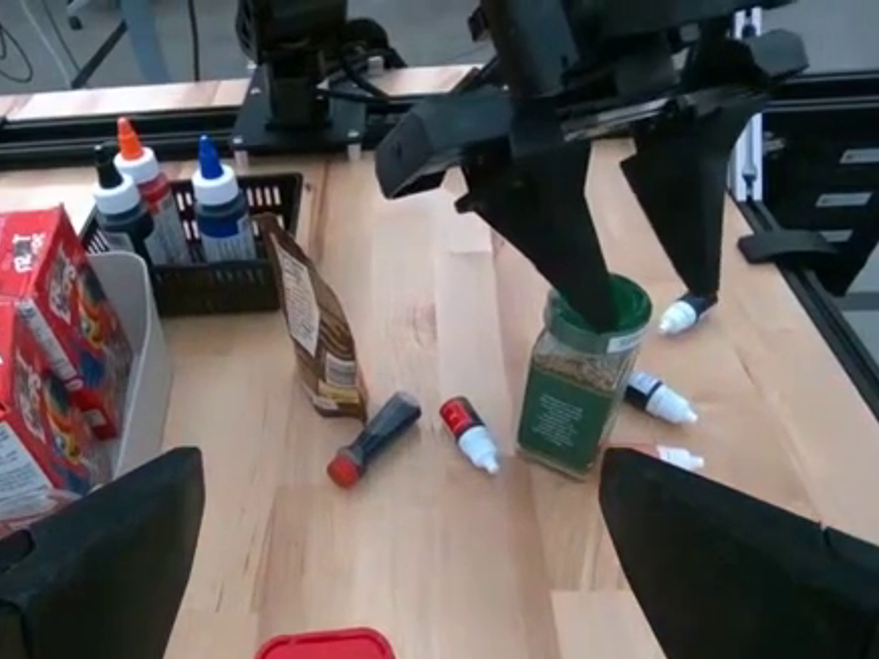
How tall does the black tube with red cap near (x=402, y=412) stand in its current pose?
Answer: I'd say 0.7 inches.
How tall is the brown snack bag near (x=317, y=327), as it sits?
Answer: Its top is 3.8 inches up.
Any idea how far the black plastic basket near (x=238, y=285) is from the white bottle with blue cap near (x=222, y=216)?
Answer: The distance is about 1.9 inches.
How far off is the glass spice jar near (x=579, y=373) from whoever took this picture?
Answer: That's 12.0 inches.
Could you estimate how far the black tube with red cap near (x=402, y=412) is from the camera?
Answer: Its depth is about 14.7 inches.
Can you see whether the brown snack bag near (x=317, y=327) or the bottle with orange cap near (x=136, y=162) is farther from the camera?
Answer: That would be the bottle with orange cap.
